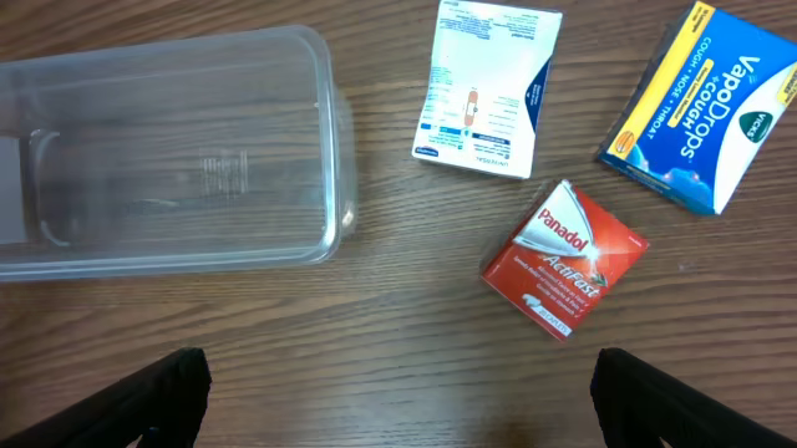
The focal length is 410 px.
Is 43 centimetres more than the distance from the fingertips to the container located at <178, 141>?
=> yes
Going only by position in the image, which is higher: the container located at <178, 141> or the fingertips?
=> the container located at <178, 141>
